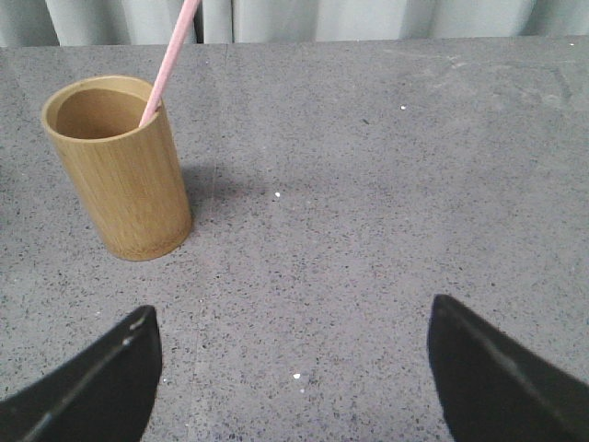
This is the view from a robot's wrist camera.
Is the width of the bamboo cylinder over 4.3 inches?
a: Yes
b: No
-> b: No
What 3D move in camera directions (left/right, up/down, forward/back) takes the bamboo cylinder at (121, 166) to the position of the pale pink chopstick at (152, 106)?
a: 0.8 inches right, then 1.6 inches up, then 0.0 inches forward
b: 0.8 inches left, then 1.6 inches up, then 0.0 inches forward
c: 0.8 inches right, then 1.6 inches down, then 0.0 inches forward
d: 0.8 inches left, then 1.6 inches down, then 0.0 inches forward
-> a: 0.8 inches right, then 1.6 inches up, then 0.0 inches forward
